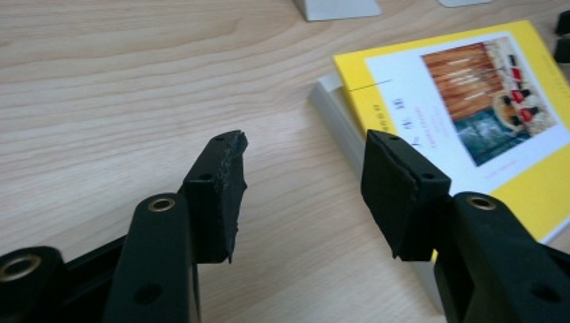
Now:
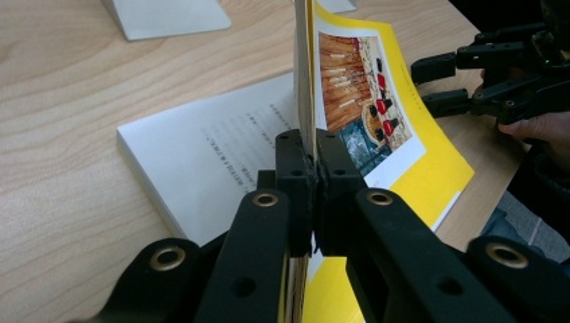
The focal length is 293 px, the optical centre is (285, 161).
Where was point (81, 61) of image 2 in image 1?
[278, 34]
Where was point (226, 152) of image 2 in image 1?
hidden
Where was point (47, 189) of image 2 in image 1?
[268, 122]
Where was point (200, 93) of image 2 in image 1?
hidden
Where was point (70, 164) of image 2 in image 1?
[280, 107]
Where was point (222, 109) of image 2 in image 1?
hidden
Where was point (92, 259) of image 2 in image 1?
[300, 176]
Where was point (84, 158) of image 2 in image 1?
[287, 104]
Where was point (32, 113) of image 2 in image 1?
[253, 69]
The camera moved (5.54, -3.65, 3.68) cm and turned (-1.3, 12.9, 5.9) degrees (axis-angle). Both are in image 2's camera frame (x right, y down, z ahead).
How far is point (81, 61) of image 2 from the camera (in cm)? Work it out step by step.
Match in image 1: (278, 34)
Lens distortion: small
Corrected for the turn = (278, 34) rotated by (1.3, -12.9, -5.9) degrees = (196, 26)
Parallax in x = 196 - 81 = 115 px
Pixels from centre = 196 - 285 = -89 px
Depth = (focal length * move right - pixels from centre * move ahead) / parallax = (293 * 5.54 - (-89) * 3.68) / 115 = (1623.22 - (-327.52)) / 115 = 1950.74 / 115 = 17.0 cm
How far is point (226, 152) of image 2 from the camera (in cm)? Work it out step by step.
Match in image 1: hidden, so can't triangulate
Depth by eye ≈ 17.6 cm
